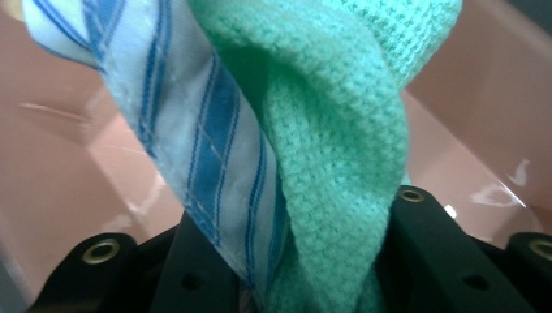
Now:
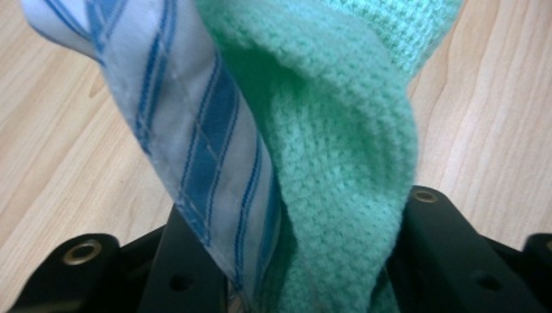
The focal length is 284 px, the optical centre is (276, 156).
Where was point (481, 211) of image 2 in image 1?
out of view
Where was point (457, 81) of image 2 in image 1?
out of view
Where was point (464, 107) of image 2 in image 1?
out of view
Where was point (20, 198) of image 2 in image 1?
out of view
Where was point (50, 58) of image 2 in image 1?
out of view
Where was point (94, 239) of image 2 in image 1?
on the gripper
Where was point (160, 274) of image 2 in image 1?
on the gripper
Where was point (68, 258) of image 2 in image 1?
on the gripper
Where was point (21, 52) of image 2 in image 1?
out of view
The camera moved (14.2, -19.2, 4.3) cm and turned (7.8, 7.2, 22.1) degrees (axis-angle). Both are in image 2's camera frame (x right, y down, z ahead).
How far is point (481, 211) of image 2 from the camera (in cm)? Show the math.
Same point in image 1: out of view, so can't triangulate
Estimated depth ≈ 14.5 cm
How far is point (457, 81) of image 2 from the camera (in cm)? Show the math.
Same point in image 1: out of view, so can't triangulate
Estimated depth ≈ 16.0 cm
